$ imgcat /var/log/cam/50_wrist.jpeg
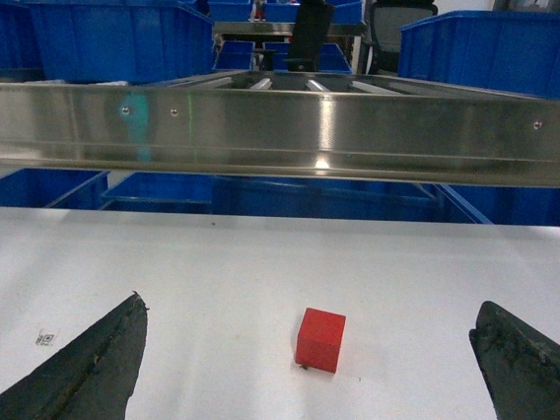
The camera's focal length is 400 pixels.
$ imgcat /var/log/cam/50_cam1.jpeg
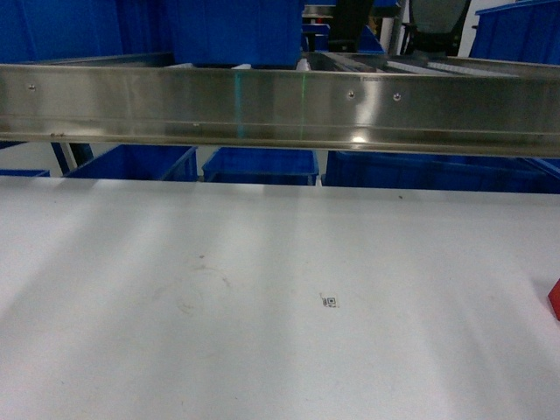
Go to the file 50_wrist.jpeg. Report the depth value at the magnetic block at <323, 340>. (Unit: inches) It's 12.5 inches away.
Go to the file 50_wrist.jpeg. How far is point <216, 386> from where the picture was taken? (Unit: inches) Somewhere near 12.4 inches.
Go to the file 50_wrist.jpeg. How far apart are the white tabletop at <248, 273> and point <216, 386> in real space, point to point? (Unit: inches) 5.9 inches
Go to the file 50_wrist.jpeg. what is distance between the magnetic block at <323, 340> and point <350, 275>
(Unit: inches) Somewhere around 5.6 inches.
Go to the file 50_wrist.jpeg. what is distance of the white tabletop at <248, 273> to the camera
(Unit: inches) I'd say 17.5 inches.
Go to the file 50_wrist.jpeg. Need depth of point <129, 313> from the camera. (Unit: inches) I'd say 3.4 inches.
